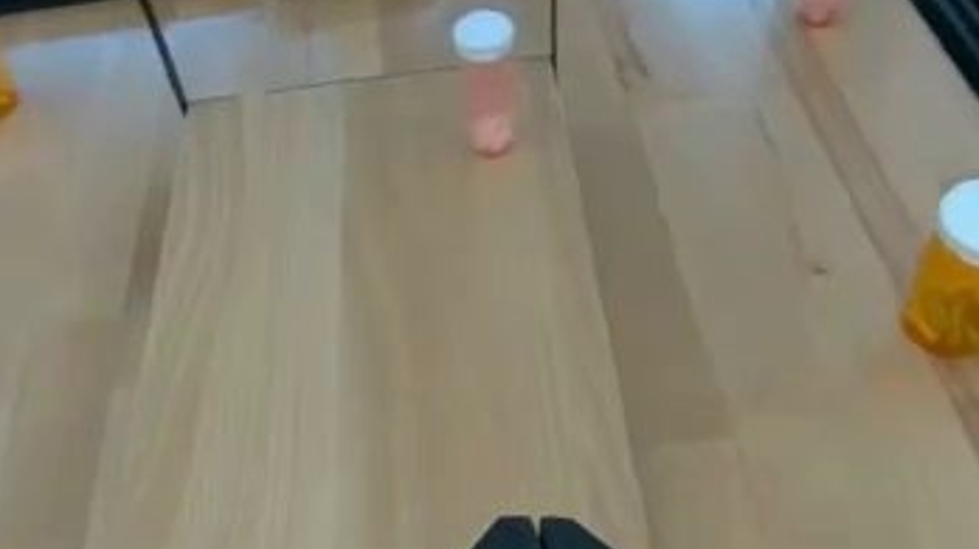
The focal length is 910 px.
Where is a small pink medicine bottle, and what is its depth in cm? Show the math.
Position in the image: (485, 29)
Endpoints: (482, 9), (491, 155)
Span in the image = √((491 - 482)² + (155 - 9)²) = 146 px
Actual span ≈ 6.6 cm
Distance = focal length · actual span / span in the image = 910 · 6.6 / 146 = 41.1 cm
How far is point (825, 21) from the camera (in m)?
0.554
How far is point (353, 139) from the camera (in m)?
0.459
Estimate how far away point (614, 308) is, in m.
0.438
